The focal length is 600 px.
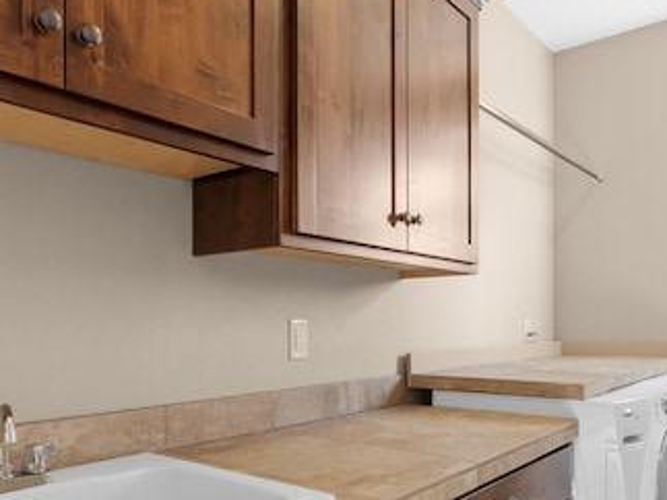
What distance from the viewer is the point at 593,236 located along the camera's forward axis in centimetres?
322

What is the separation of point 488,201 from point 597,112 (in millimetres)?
1049

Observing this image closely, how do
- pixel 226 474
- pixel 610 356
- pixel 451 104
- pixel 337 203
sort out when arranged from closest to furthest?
pixel 226 474 → pixel 337 203 → pixel 451 104 → pixel 610 356

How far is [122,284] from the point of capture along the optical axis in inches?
54.3

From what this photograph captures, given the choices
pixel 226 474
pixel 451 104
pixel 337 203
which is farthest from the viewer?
pixel 451 104

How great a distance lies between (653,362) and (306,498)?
2.07 meters

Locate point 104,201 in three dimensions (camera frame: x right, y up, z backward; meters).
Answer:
(-0.49, 0.10, -1.37)

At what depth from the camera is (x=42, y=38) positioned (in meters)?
0.95

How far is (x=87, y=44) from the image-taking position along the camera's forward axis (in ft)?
3.26

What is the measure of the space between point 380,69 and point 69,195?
806 mm

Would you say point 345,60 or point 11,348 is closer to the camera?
point 11,348

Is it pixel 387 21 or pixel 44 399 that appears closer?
pixel 44 399

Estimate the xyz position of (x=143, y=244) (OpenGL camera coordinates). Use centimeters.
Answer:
(-43, 0, -143)

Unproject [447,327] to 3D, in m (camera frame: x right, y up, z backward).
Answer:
(0.47, -0.32, -2.40)

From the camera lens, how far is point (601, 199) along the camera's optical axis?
3.22 meters

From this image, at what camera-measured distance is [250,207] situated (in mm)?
1363

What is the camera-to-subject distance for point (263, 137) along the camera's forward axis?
1.28 meters

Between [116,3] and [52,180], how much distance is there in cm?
42

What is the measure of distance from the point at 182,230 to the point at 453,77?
964 millimetres

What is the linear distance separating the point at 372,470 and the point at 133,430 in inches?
21.3

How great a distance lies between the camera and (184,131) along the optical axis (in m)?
1.16

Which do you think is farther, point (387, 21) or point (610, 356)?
point (610, 356)

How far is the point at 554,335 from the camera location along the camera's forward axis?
3.30m
